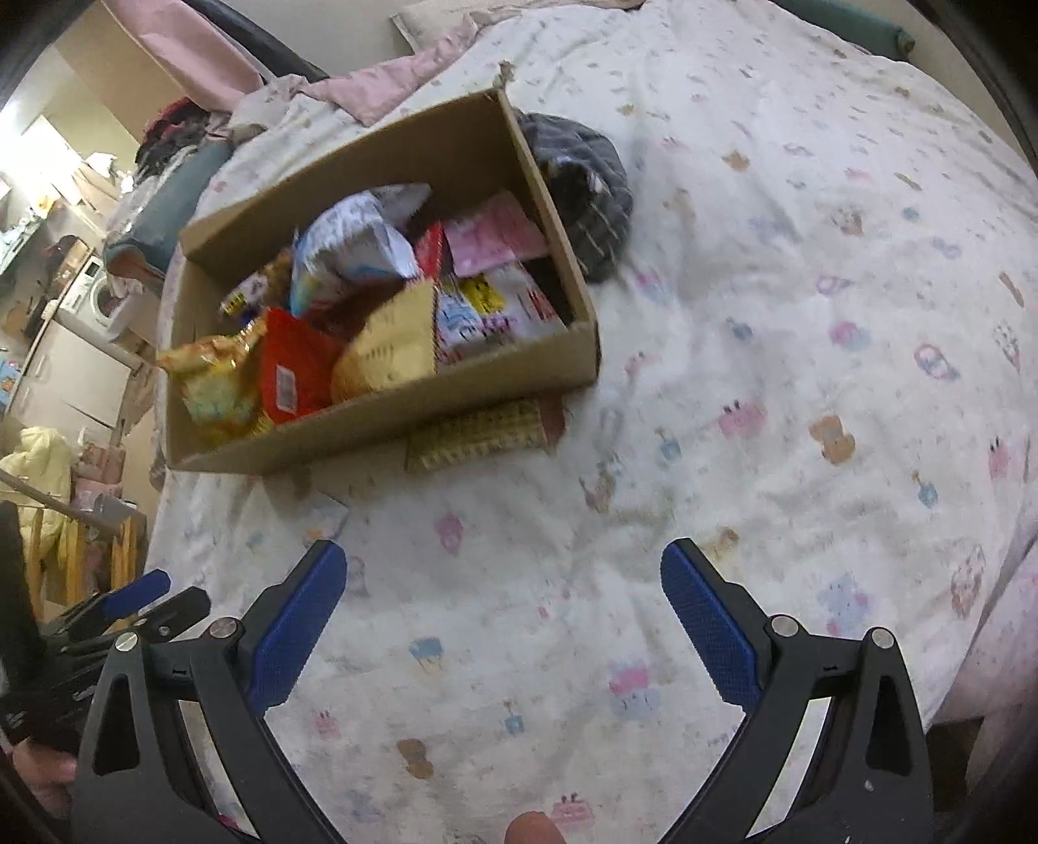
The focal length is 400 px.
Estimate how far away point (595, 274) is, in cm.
26.3
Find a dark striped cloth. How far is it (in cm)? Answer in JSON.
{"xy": [584, 195], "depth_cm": 22.8}
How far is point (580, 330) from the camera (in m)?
0.150
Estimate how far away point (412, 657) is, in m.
0.191
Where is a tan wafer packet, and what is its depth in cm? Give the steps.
Location: (481, 432)
Edge pixels: (406, 449), (565, 417)
Size in pixels = √((565 − 406)² + (449 − 417)²) = 162 px
True size ≈ 9.4 cm
Distance from the camera = focal length × true size ÷ size in pixels = 400 × 9.4 ÷ 162 = 23.2 cm
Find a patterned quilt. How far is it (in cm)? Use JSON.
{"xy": [779, 325], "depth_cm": 18.8}
